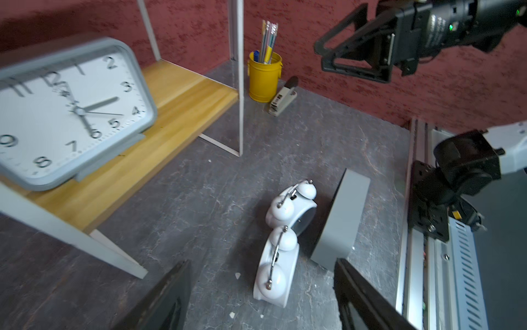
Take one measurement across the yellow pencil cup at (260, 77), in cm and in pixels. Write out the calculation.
True size ≈ 9.6 cm
Opposite edges: (249, 77), (280, 77)
Size in the image = 280 − 249 = 31 px
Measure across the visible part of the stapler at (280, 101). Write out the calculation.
True size ≈ 14.5 cm
Opposite edges: (271, 114), (298, 80)
Size in the image = √((298 − 271)² + (114 − 80)²) = 43 px
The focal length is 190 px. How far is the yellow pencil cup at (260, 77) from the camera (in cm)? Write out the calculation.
Distance from the camera = focal length × true size ÷ size in the image = 190 × 9.6 ÷ 31 = 58.8 cm
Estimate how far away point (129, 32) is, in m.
0.47
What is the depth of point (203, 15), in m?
0.63
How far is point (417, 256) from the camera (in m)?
0.35
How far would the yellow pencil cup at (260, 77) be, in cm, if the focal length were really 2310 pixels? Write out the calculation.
Distance from the camera = focal length × true size ÷ size in the image = 2310 × 9.6 ÷ 31 = 715.4 cm
